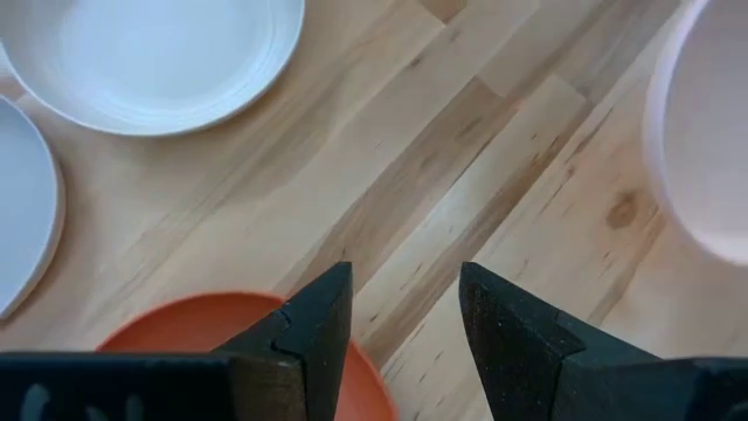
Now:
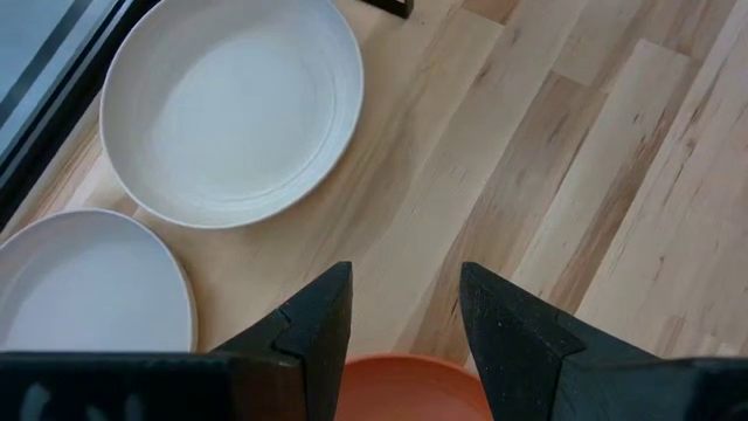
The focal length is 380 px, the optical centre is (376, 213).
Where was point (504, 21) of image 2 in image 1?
[446, 21]
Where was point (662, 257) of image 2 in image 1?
[526, 259]
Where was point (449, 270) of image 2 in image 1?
[339, 230]
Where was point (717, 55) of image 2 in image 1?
[606, 104]
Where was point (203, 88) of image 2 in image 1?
out of view
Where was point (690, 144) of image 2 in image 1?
[570, 170]
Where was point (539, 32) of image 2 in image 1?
[474, 40]
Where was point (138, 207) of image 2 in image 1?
[25, 93]
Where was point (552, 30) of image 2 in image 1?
[485, 42]
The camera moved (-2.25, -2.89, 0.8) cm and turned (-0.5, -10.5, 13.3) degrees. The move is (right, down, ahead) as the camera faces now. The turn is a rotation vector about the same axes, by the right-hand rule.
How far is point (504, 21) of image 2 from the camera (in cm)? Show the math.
Same point in image 1: (446, 21)
Lens distortion: small
With the camera's turn undone = (446, 21) rotated by (0.5, 10.5, -13.3) degrees = (471, -11)
Parallax in x = 471 - 504 = -33 px
Pixels from centre = 471 - 376 = 95 px
Depth = (focal length * move right - pixels from centre * move ahead) / parallax = (380 * (-2.25) - 95 * 0.8) / (-33) = (-855 - 76) / (-33) = -931 / (-33) = 28.2 cm
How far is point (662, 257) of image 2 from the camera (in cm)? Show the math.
Same point in image 1: (526, 259)
Lens distortion: small
With the camera's turn undone = (526, 259) rotated by (0.5, 10.5, -13.3) degrees = (620, 212)
Parallax in y = 212 - 257 = -45 px
Pixels from centre = 212 - 213 = -1 px
Depth = (focal length * move down - pixels from centre * move ahead) / parallax = (380 * (-2.89) - (-1) * 0.8) / (-45) = (-1098.2 - (-0.8)) / (-45) = -1097.4 / (-45) = 24.4 cm
